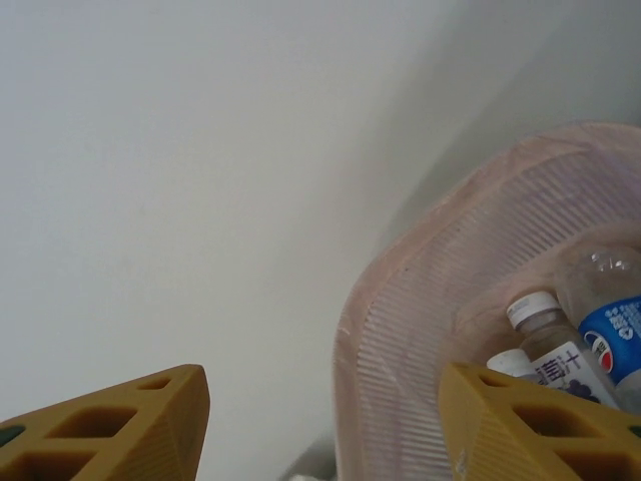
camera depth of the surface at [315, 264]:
48.3 cm
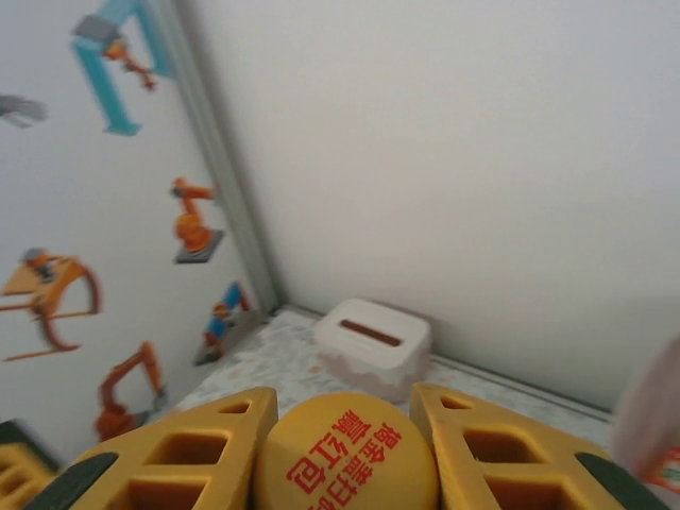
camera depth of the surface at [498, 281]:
64.0 cm
